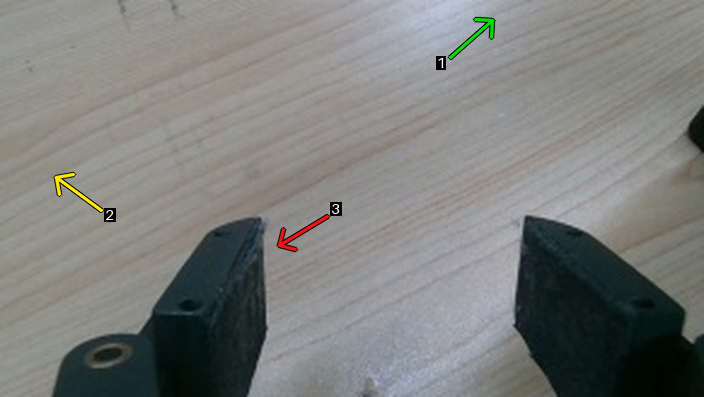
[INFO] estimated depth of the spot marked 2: 0.178 m
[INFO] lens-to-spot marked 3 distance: 0.158 m
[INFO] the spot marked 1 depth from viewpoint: 0.208 m
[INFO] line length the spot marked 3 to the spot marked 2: 0.085 m
